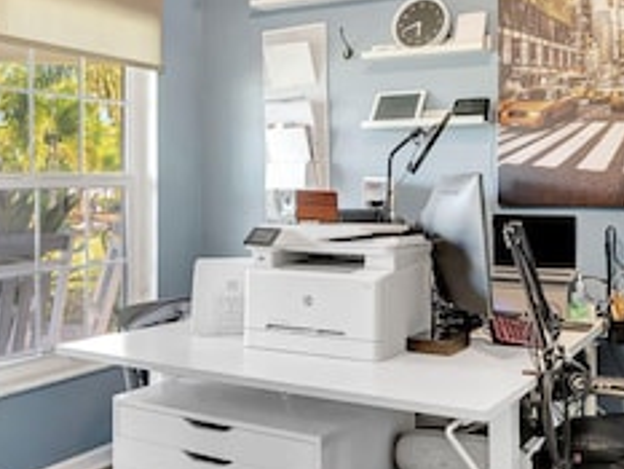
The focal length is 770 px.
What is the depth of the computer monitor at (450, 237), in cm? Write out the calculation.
Opposite edges: (462, 173), (480, 321)
Actual span ~ 38.8 cm
Span in the image = sqrt((480 - 462)**2 + (321 - 173)**2) = 149 px
Depth = focal length * actual span / span in the image = 770 * 38.8 / 149 = 200.5 cm
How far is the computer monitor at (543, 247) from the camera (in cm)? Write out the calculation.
Opposite edges: (492, 244), (577, 244)
Actual span ~ 30.7 cm
Span in the image = 577 - 492 = 85 px
Depth = focal length * actual span / span in the image = 770 * 30.7 / 85 = 278.1 cm
